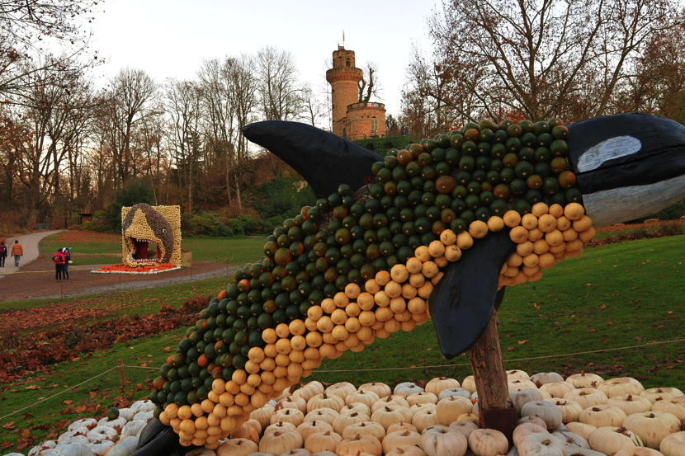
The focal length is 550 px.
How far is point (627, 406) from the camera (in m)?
4.820
